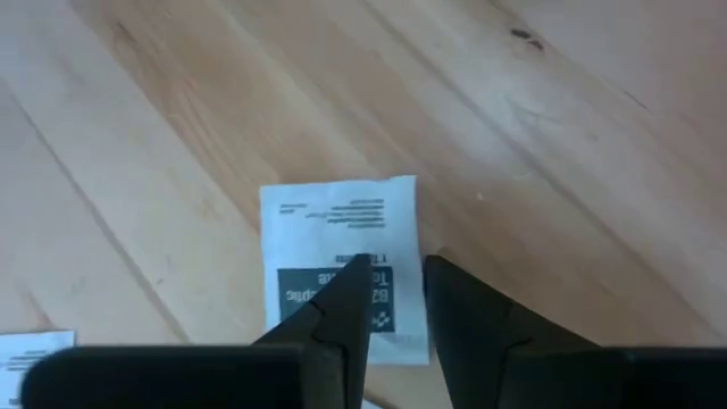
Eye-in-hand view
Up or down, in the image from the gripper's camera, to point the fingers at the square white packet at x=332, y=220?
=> up
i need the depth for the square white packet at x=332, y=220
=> around 0.113 metres
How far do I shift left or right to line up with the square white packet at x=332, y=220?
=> left 0.020 metres
